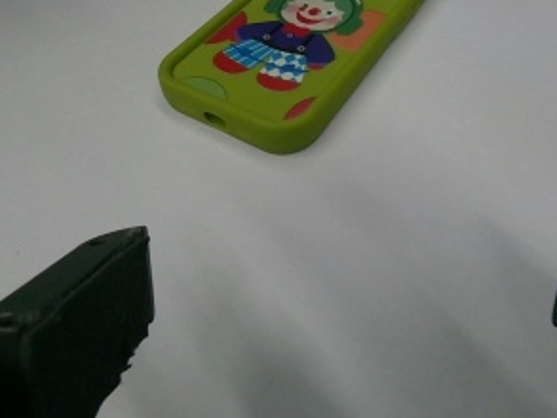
- Please tell me whether pixel (134, 73) or pixel (284, 116) is farther from the camera.
- pixel (134, 73)
- The green case at pixel (289, 54) vs pixel (405, 308), which is nearer the lens?
- pixel (405, 308)
- Looking at this photo, is pixel (54, 38) farther from the camera than pixel (172, 133)?
- yep
- Pixel (270, 23) vs pixel (331, 177): is the first one nearer the camera?
- nope
